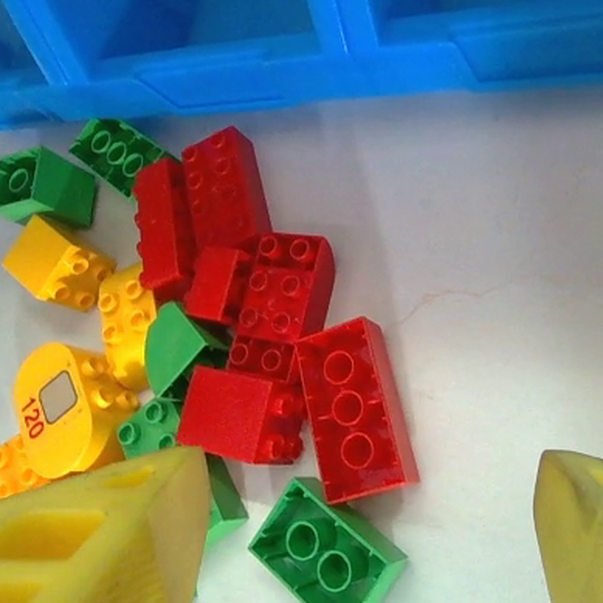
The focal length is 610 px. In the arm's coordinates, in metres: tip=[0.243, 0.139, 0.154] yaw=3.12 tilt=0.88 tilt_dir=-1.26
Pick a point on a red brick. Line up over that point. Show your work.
Red brick: at (355, 408)
Spot straight below the gripper: (515, 482)
Error right in the picture ≈ -0.056 m
Error up in the picture ≈ 0.027 m
Picture right, in the arm's axes = (cos(yaw), sin(yaw)) = (cos(3.12), sin(3.12)) = (-1.000, 0.022)
Picture up, in the arm's axes = (-sin(yaw), cos(yaw)) = (-0.022, -1.000)
Move = error right × picture right + error up × picture up = -0.056 × (-1.000, 0.022) + 0.027 × (-0.022, -1.000) = (0.055, -0.028) m
Target = tip + move = (0.243, 0.139) + (0.055, -0.028) = (0.298, 0.111) m
Distance to move = √(0.055² + (-0.028)²) = 0.062 m
Already lined up (within 0.02 m)? 0.062 ≥ 0.02, so no
